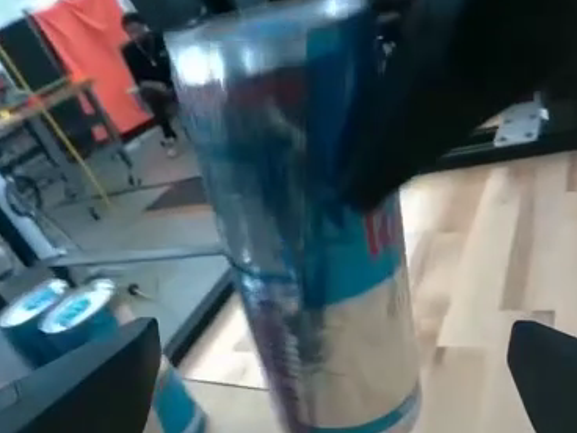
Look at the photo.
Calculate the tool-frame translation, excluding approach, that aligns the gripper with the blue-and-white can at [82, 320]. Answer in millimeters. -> Left by 138 millimeters and down by 90 millimeters.
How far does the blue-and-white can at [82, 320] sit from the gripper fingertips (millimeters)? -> 245 millimeters.
